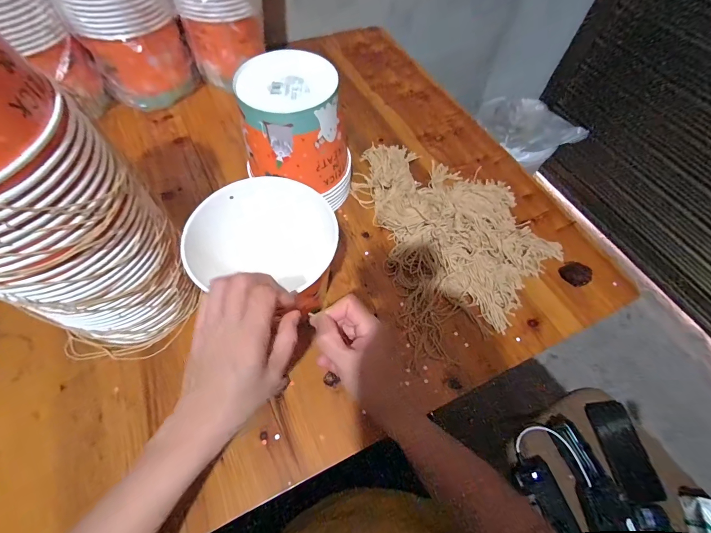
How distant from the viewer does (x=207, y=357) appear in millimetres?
249

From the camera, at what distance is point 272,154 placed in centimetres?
42.3

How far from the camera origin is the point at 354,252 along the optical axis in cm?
49.6

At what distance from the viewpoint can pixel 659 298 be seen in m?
1.22

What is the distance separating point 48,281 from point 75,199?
8.0cm

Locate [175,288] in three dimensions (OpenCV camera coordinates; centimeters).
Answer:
(-22.1, 2.7, 39.1)

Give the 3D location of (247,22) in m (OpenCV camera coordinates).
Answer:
(-0.196, -0.446, 0.581)

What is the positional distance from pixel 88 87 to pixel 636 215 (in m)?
1.68

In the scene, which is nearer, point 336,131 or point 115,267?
point 115,267

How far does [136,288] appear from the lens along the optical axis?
34.7 centimetres

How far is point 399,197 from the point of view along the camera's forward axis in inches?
19.95

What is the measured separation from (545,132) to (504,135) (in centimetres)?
13.4

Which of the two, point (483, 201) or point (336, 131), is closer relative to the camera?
point (336, 131)

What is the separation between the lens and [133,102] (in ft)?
1.98

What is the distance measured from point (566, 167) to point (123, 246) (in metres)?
1.61

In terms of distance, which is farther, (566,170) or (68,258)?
(566,170)

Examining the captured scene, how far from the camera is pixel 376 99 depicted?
2.199 feet

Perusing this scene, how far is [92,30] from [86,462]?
63.1 cm

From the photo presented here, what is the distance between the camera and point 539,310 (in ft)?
1.49

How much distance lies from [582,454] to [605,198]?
43.34 inches

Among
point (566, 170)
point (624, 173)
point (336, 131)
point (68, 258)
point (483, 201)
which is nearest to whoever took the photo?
point (68, 258)

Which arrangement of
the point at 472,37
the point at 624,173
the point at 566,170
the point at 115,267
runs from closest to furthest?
the point at 115,267
the point at 472,37
the point at 624,173
the point at 566,170

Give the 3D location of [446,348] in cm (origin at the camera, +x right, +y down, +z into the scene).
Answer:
(12.3, 11.0, 42.7)
